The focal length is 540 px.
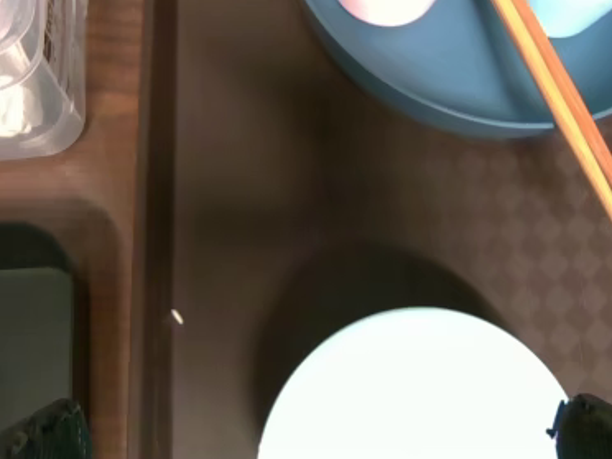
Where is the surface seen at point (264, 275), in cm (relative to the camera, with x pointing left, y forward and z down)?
(1.9, 24.3, 2.1)

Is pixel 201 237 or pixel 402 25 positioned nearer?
pixel 201 237

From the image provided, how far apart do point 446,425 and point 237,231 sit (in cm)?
12.6

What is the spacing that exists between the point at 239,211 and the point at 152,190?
0.041 m

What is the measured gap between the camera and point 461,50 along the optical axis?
280mm

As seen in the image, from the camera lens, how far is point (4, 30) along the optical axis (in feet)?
0.533

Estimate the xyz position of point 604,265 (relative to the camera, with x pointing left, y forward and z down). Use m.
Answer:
(-0.147, 0.258, 0.018)

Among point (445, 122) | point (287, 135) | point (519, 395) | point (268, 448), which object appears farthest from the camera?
point (287, 135)

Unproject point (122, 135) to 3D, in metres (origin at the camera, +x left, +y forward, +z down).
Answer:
(0.087, 0.257, -0.045)

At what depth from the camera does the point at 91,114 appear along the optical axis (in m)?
0.257

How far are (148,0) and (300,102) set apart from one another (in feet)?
0.299

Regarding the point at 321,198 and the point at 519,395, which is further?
the point at 321,198

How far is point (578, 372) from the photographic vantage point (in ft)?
0.796

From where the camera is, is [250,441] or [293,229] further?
[293,229]

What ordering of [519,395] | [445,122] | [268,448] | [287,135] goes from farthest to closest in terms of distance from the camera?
1. [287,135]
2. [445,122]
3. [519,395]
4. [268,448]

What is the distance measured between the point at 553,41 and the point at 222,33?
0.173m

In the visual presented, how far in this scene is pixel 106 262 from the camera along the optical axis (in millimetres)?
239

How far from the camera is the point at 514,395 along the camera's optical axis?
8.26 inches

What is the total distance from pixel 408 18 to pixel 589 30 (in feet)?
0.309

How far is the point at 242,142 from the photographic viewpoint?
0.260 meters

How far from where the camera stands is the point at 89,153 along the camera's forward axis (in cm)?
25.3

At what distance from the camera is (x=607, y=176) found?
0.198 metres

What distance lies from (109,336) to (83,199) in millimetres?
64
